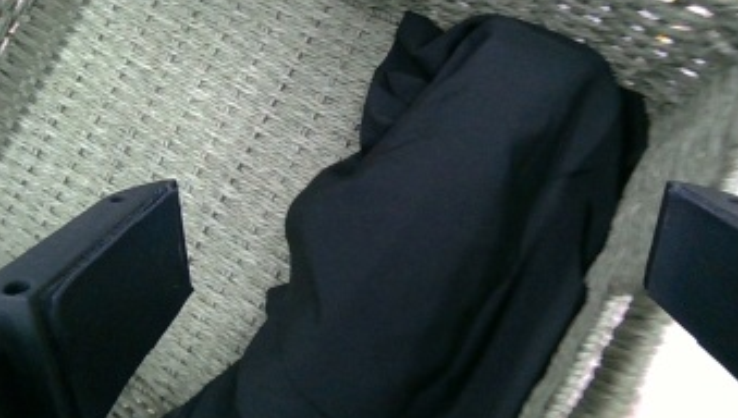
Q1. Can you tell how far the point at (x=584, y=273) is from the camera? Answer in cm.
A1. 19.9

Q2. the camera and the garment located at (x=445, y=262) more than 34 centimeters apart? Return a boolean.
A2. false

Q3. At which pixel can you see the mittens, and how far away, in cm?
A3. mittens not visible

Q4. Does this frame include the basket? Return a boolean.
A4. true

